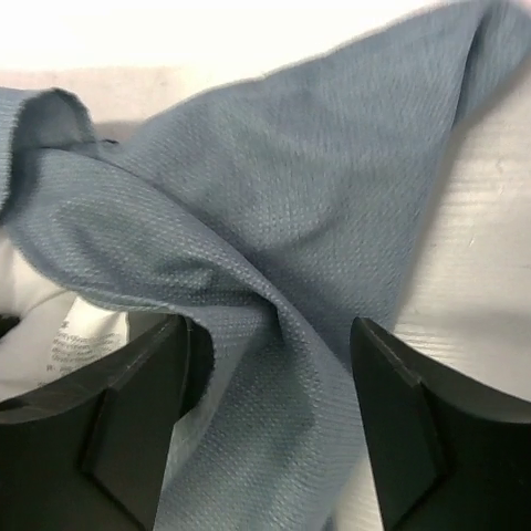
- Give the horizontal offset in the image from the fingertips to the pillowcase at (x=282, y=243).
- right: 0.3 in
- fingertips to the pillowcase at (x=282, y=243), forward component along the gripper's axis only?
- 1.4 in
